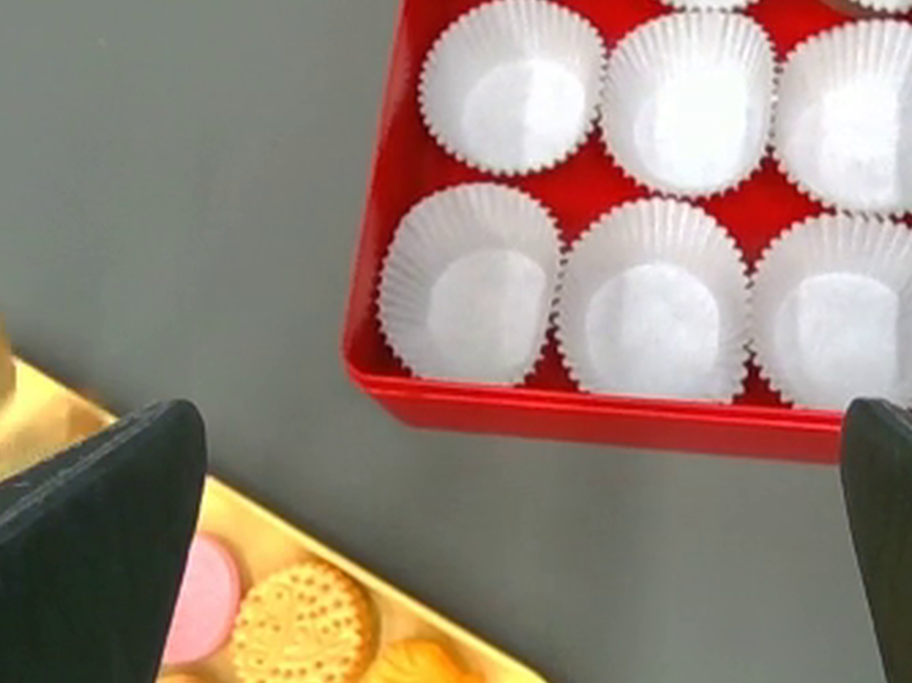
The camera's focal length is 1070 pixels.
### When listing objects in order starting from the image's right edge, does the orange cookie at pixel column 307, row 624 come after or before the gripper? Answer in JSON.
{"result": "after"}

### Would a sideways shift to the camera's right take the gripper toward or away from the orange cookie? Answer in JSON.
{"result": "away from"}

